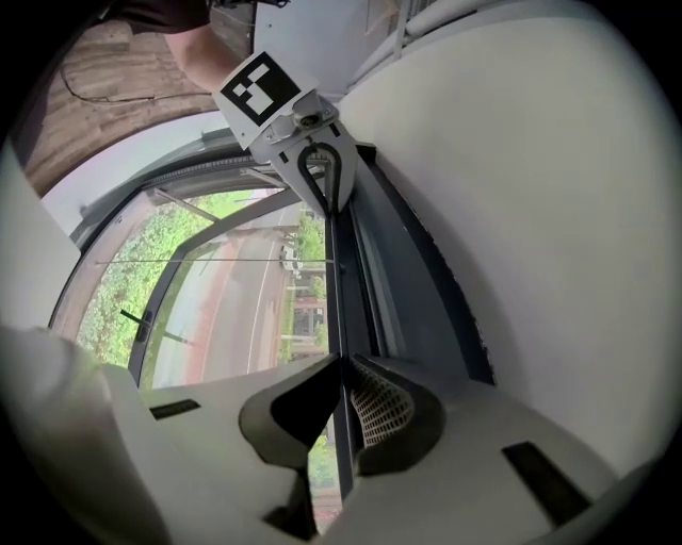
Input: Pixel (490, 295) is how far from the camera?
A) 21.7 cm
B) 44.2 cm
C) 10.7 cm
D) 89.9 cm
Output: C
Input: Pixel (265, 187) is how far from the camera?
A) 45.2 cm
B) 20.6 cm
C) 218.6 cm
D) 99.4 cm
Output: A
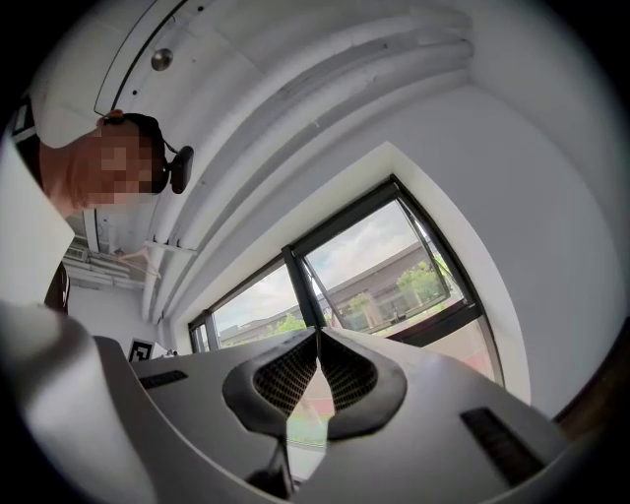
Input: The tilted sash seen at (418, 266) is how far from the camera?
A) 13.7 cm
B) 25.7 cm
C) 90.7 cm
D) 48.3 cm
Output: C
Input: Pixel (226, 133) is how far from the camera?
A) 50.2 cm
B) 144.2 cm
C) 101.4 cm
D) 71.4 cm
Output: A
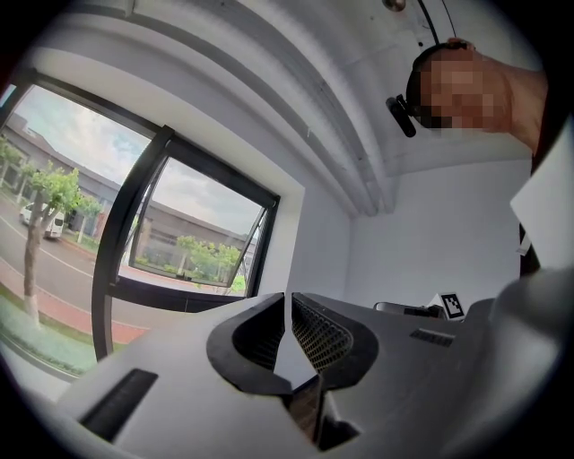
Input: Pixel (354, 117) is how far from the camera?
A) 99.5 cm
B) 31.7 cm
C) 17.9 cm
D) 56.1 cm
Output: D
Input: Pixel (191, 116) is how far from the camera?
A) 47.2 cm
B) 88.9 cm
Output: A
